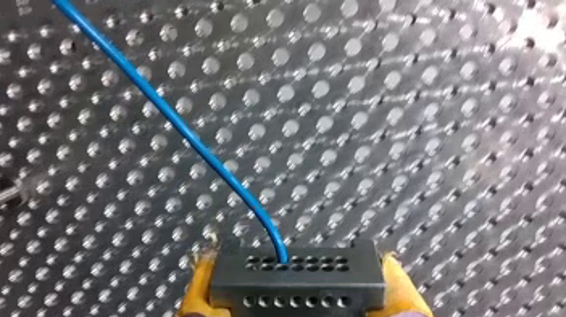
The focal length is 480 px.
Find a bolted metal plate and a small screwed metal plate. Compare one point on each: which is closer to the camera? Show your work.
Bolted metal plate: at (416, 119), depth ≈ 27.3 cm
Small screwed metal plate: at (321, 288), depth ≈ 11.4 cm
Compare the depths: 11.4 < 27.3
Closer: small screwed metal plate
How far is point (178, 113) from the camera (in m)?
0.284
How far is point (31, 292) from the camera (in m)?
0.335
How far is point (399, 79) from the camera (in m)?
0.267
